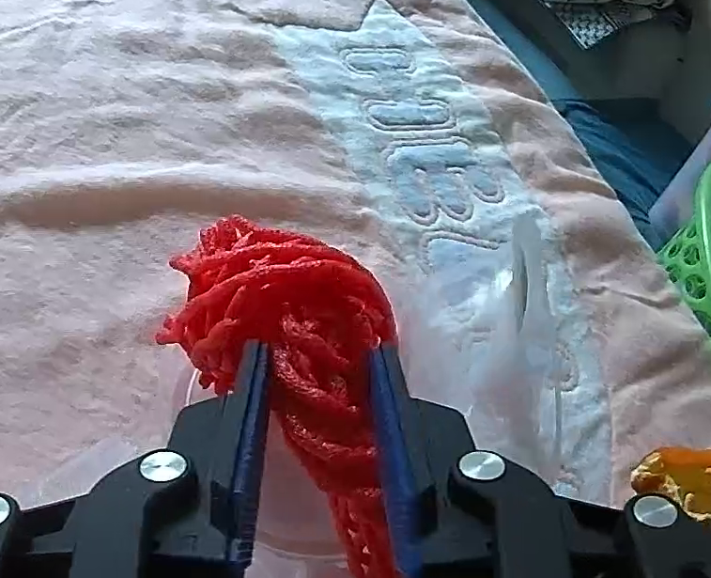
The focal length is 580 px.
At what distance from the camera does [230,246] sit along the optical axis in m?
0.138

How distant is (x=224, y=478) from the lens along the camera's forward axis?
0.080m

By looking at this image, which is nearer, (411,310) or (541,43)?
(411,310)

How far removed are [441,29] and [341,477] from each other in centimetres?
27.8

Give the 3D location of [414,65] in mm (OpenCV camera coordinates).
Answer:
(33, -118, 292)

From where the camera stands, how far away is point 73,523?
73mm

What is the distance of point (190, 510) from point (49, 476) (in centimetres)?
9.1

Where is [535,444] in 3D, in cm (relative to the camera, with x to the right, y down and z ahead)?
(6.4, 5.6, 19.3)

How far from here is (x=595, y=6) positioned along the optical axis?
31.72 inches

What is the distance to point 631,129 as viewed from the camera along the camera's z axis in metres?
0.886

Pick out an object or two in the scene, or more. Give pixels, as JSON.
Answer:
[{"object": "red foam fruit net", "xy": [305, 316]}]

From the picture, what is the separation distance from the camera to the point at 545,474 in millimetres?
188

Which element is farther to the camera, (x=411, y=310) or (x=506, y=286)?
(x=506, y=286)

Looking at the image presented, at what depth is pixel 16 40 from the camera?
21.5 cm

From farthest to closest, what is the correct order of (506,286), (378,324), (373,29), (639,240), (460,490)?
1. (373,29)
2. (639,240)
3. (506,286)
4. (378,324)
5. (460,490)

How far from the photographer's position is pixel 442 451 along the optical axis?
0.092 metres

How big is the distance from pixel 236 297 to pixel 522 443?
0.392 feet

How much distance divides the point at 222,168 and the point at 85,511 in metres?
0.164
